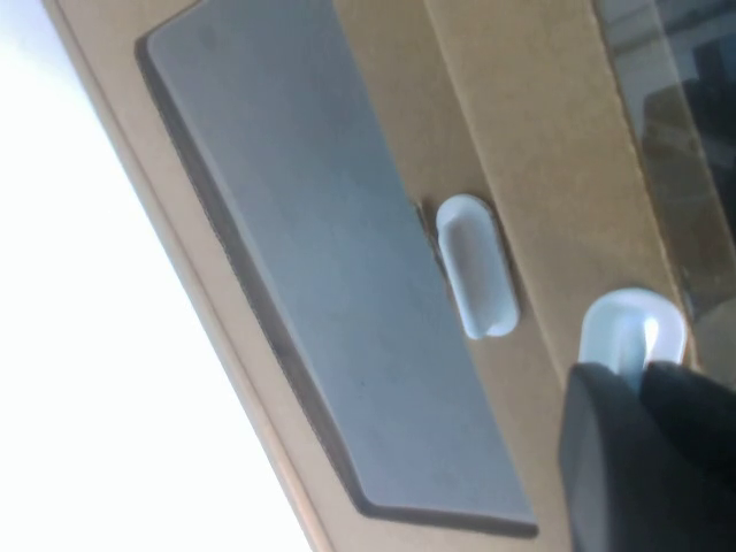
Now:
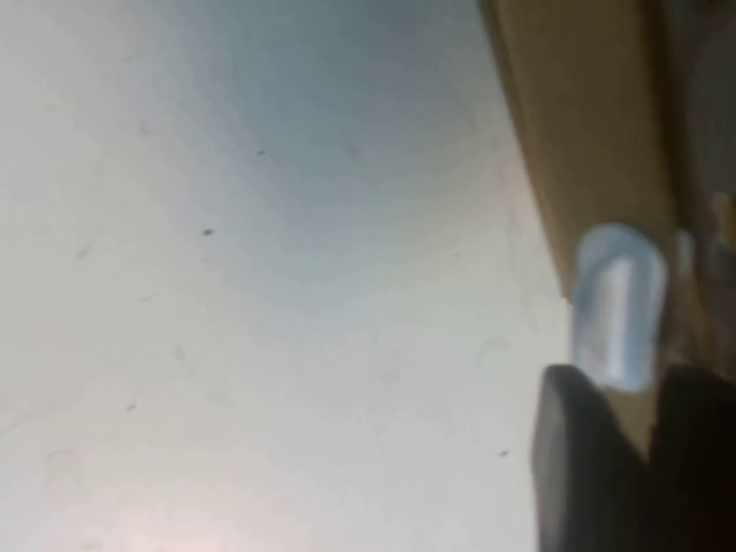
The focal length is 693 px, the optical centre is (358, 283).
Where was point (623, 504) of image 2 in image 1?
on the gripper
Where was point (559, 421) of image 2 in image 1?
on the gripper
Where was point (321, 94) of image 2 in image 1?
out of view
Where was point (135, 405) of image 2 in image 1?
out of view
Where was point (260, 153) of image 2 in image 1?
out of view
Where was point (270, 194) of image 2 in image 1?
out of view
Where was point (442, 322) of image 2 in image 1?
out of view
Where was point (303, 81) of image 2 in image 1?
out of view
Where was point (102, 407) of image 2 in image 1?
out of view
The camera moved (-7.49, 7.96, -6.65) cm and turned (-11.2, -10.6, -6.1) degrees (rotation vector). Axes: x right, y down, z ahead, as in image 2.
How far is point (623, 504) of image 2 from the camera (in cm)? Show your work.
Same point in image 1: it moves with the camera, so can't triangulate
Depth ≈ 7.3 cm
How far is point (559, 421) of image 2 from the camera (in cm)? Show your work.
Same point in image 1: it moves with the camera, so can't triangulate
Depth ≈ 9.3 cm
